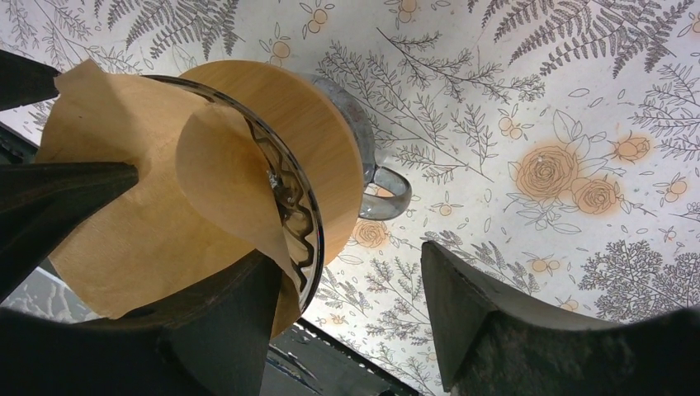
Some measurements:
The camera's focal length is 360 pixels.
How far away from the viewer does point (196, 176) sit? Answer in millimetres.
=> That's 108 millimetres.
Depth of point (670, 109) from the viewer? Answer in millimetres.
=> About 233 millimetres.
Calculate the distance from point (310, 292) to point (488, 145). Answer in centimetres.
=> Best guess: 18.7 centimetres.
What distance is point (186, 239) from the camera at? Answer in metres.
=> Its depth is about 0.157 metres.
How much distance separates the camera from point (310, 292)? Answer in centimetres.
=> It's about 13.1 centimetres away.
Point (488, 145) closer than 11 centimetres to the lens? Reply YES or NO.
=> NO.
